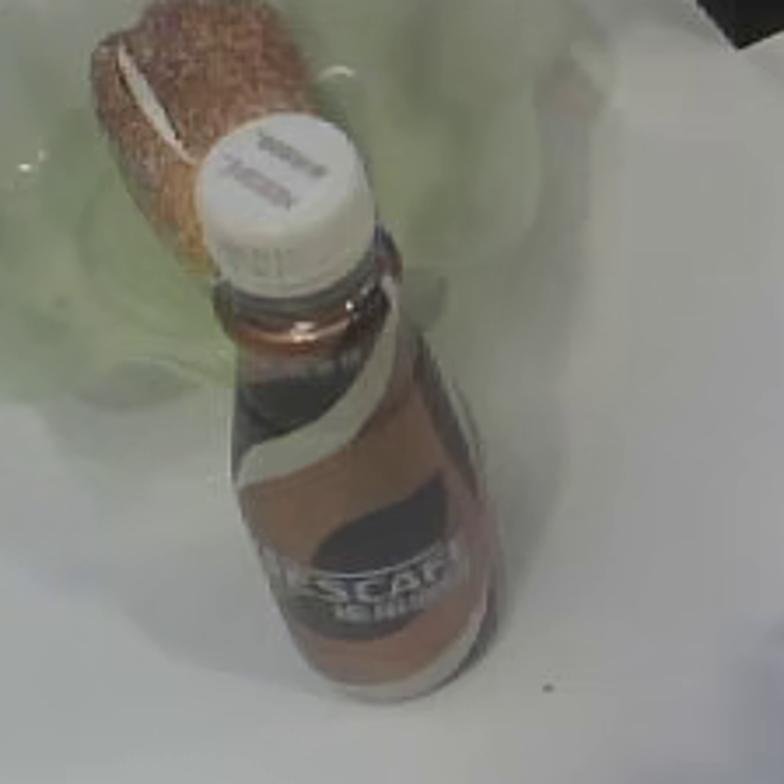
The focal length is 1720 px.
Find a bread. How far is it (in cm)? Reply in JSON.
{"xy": [201, 64], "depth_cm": 47.4}
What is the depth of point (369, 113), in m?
0.532
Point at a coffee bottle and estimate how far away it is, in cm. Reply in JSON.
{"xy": [351, 439], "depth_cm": 34.9}
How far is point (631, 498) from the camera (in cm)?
45.5
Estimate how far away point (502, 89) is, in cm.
48.2
